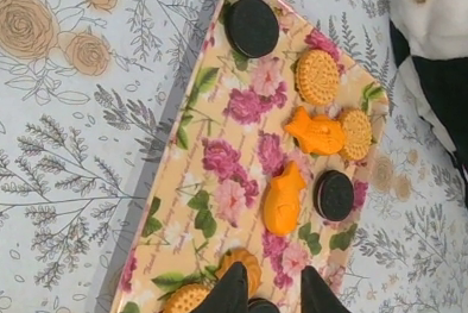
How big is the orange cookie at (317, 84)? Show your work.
True size ≈ 4.8 cm
Edges: (317, 49), (317, 105)
Size in the image = 105 - 49 = 56 px
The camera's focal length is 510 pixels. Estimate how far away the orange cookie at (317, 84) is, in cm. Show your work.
Depth = focal length · true size / size in the image = 510 · 4.8 / 56 = 43.7 cm
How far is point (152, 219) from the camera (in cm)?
36.2
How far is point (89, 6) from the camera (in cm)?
32.7
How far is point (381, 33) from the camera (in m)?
0.52
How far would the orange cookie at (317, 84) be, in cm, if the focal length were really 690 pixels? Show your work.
Depth = focal length · true size / size in the image = 690 · 4.8 / 56 = 59.1 cm
